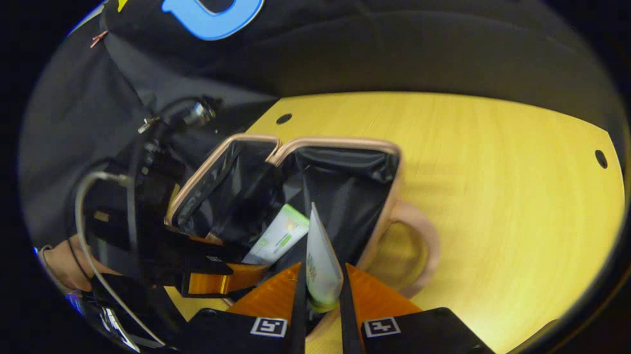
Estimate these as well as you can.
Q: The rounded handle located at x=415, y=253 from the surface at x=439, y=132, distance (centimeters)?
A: About 26.4 centimeters
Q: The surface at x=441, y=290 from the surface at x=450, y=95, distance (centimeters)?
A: About 46.2 centimeters
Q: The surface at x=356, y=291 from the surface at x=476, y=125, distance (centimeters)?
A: About 40.7 centimeters
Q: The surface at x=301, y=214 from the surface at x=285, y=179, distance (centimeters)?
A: About 8.4 centimeters
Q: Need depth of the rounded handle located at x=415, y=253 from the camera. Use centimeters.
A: About 22.6 centimeters
